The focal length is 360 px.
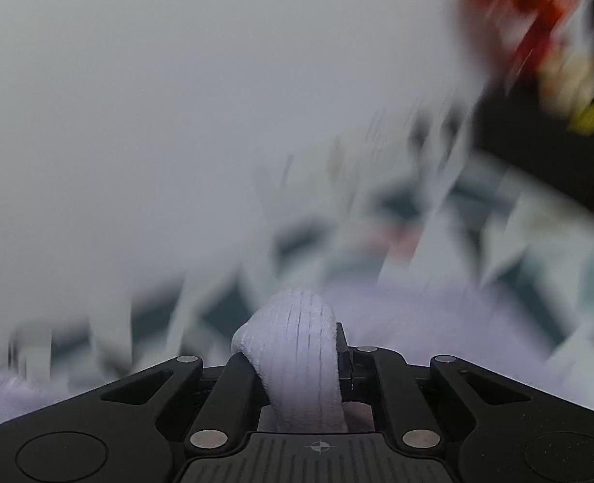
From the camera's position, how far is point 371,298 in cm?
43.9

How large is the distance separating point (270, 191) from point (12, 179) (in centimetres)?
42.5

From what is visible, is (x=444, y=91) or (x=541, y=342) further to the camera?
(x=444, y=91)

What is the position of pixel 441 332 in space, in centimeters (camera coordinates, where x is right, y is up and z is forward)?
(15.9, -10.0, 37.0)

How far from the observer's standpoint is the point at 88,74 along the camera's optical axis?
15.92 inches

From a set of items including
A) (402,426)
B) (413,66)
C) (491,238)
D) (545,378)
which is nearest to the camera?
(402,426)

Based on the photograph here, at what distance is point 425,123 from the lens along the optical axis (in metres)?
0.639

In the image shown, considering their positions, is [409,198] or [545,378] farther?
[409,198]

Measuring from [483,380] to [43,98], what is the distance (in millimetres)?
563

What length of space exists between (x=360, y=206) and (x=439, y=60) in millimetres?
318

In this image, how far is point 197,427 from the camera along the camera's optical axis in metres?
0.061

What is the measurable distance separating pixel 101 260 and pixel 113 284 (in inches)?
1.97

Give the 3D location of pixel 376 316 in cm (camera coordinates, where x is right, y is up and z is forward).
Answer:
(9.2, -8.8, 41.4)

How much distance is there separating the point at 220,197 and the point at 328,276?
217 millimetres

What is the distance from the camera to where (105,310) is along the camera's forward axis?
57.7 cm

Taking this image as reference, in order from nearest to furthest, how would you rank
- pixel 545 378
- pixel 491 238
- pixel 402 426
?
pixel 402 426 → pixel 545 378 → pixel 491 238

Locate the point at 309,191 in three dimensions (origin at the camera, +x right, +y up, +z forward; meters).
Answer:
(0.022, 0.086, 0.626)

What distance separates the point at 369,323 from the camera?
0.409 m

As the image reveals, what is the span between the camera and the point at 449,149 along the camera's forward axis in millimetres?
652

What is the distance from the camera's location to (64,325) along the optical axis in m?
0.555

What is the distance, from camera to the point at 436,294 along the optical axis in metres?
0.415

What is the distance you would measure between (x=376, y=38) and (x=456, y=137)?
252mm

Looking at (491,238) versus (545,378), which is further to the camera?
(491,238)
